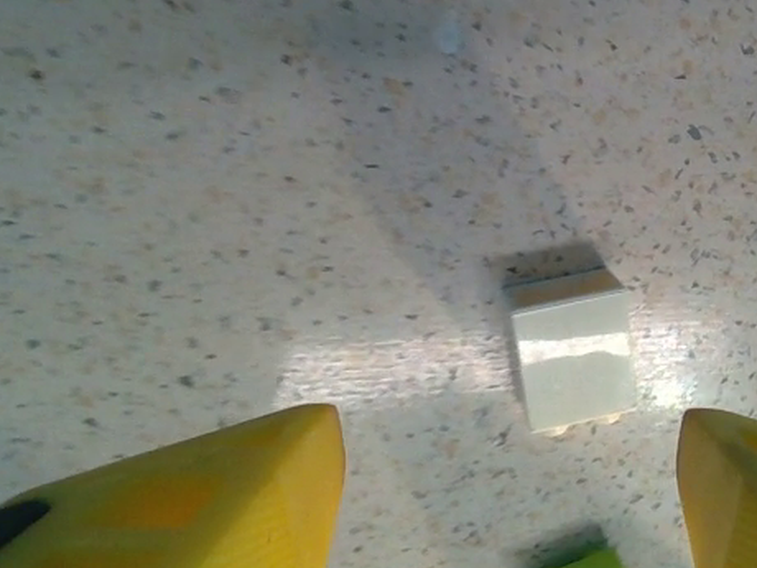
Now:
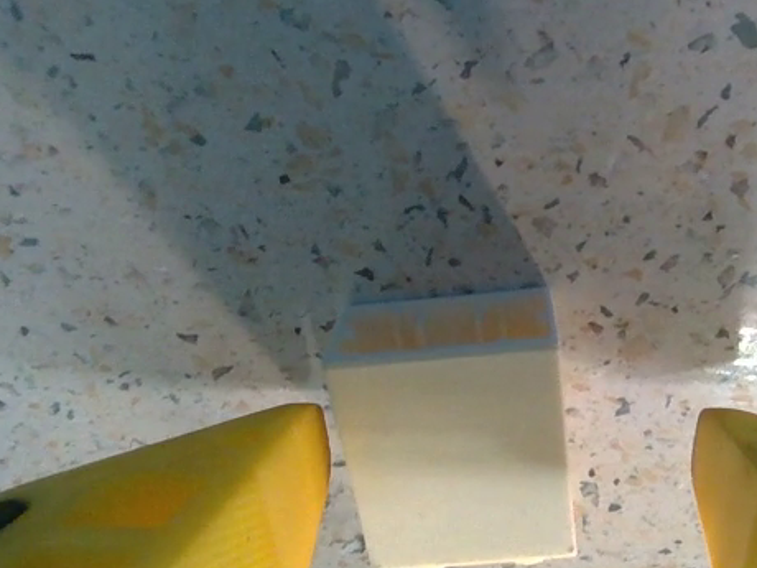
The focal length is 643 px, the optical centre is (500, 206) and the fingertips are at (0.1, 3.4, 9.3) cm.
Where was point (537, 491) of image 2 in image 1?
[609, 364]
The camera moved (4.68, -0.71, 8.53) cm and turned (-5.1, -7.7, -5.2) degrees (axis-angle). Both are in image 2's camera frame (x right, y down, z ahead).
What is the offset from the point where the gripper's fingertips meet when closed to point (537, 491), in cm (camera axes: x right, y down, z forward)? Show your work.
In image 1: (609, 364)
Lens distortion: small
With the camera's turn undone = (609, 364) rotated by (5.1, 7.7, 5.2) degrees = (685, 322)
Shift in y = 322 - 491 = -169 px
Pixels from centre = 322 - 206 = 116 px
Depth = (focal length * move down - pixels from centre * move ahead) / shift = (643 * (-0.71) - 116 * 8.53) / (-169) = (-456.53 - 989.48) / (-169) = -1446.01 / (-169) = 8.6 cm
Right of the camera = (x - centre x) * depth / focal length = (537 - 500) * 8.6 / 643 = 0.5 cm
Down from the camera = (y - centre y) * depth / focal length = (491 - 206) * 8.6 / 643 = 3.8 cm
Offset = (right, down, depth) - fingertips = (0.5, 3.8, 8.6) - (0.1, 3.4, 9.3) = (0.4, 0.4, -0.7) cm
Would the fingertips close on that exact spot? yes
